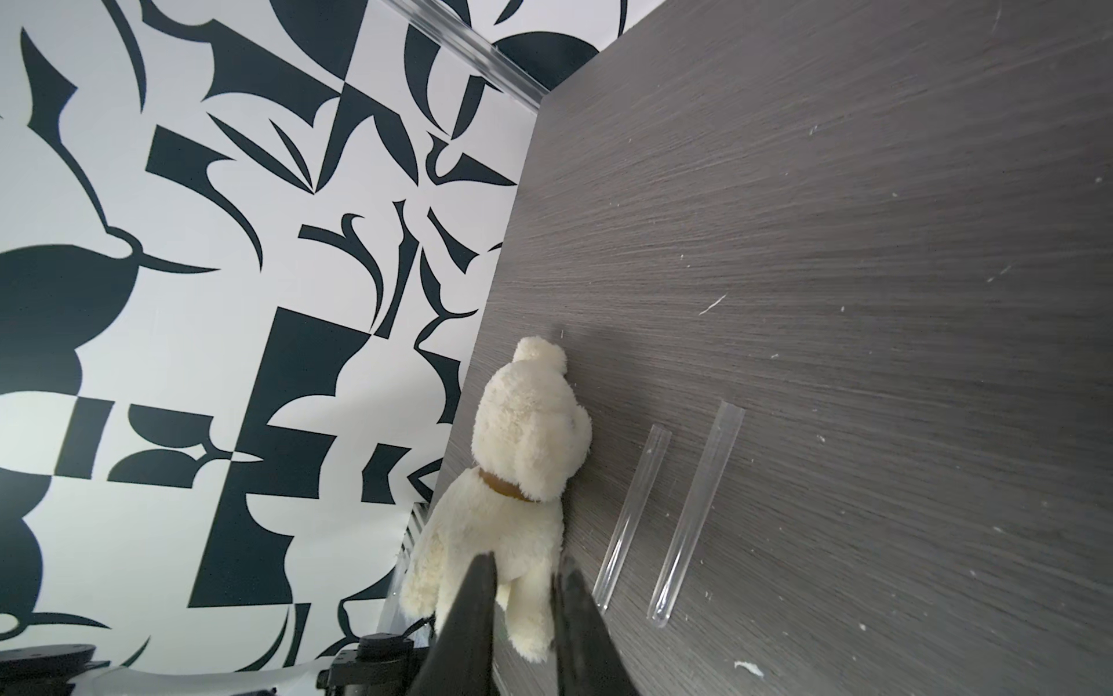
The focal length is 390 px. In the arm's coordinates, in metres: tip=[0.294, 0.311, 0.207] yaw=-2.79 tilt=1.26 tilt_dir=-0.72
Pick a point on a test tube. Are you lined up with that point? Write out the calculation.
Test tube: pixel (728, 421)
Spot straight below the gripper: (874, 587)
Offset right in the image ≈ -0.049 m
Offset up in the image ≈ 0.092 m
Image right, in the arm's axes = (cos(yaw), sin(yaw)) = (cos(-2.79), sin(-2.79)) = (-0.939, -0.344)
Image up, in the arm's axes = (-sin(yaw), cos(yaw)) = (0.344, -0.939)
Move = offset right × image right + offset up × image up = -0.049 × (-0.939, -0.344) + 0.092 × (0.344, -0.939) = (0.078, -0.070) m
Goal = tip + move = (0.294, 0.311) + (0.078, -0.070) = (0.372, 0.241) m
Length of the move = √(0.078² + (-0.070)²) = 0.105 m
Lined up (within 0.02 m)? 0.105 ≥ 0.02, so no
